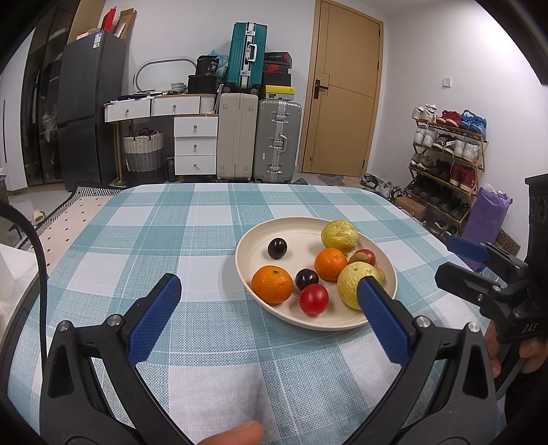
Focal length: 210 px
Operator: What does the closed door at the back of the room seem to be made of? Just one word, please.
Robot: Wood
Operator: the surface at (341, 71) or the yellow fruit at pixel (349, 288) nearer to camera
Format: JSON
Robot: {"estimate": "yellow fruit at pixel (349, 288)"}
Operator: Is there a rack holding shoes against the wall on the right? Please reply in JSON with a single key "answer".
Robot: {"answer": "yes"}
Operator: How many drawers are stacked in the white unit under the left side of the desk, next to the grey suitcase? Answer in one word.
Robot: Three
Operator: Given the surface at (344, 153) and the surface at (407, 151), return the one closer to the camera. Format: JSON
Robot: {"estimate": "surface at (407, 151)"}
